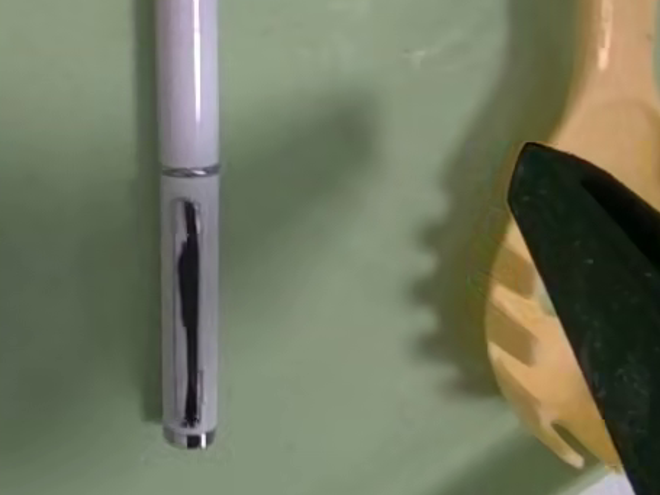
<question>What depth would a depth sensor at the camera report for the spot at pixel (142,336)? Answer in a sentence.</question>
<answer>Relative to the camera, the spot at pixel (142,336) sits at a depth of 15.4 centimetres.</answer>
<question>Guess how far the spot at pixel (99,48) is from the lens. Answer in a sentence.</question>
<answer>Judging by eye, the spot at pixel (99,48) is 13.7 centimetres from the camera.</answer>
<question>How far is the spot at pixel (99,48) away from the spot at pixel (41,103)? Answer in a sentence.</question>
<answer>The real-world distance between the spot at pixel (99,48) and the spot at pixel (41,103) is approximately 1.2 centimetres.</answer>
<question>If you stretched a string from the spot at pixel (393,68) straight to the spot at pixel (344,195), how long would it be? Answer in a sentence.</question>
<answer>The real-world distance between the spot at pixel (393,68) and the spot at pixel (344,195) is approximately 2.2 centimetres.</answer>
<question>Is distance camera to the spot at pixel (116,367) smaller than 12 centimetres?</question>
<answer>no</answer>
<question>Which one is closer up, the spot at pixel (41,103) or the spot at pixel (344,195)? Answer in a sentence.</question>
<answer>Of the two, the spot at pixel (41,103) and the spot at pixel (344,195), the one nearest the camera is the spot at pixel (41,103).</answer>
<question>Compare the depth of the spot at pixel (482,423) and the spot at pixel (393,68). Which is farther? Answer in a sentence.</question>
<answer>Of the spot at pixel (482,423) and the spot at pixel (393,68), the one with the larger depth is the spot at pixel (482,423).</answer>
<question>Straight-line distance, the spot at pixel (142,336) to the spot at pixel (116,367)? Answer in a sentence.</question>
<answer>The actual distance between the spot at pixel (142,336) and the spot at pixel (116,367) is close to 0.7 centimetres.</answer>
